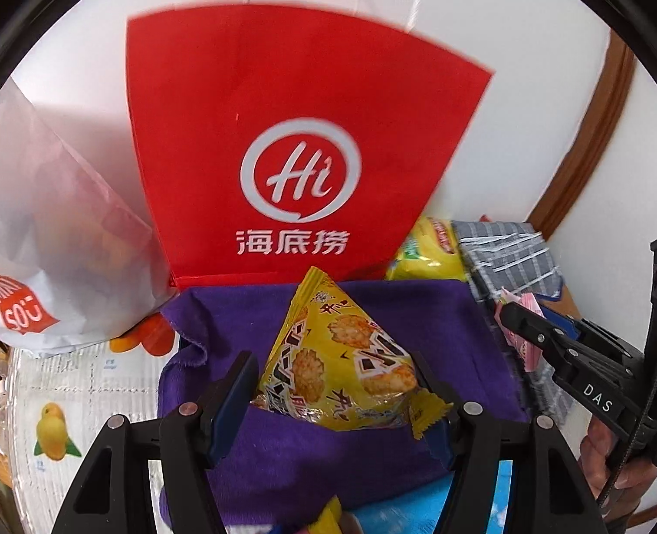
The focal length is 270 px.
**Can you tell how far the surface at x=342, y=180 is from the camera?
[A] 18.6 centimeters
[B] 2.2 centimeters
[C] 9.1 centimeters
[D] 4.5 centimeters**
[A]

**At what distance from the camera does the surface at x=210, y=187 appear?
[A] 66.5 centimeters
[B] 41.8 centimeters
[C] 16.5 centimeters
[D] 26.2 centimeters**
[C]

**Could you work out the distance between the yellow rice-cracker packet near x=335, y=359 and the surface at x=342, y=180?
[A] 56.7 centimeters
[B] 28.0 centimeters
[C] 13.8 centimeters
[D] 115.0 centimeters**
[C]

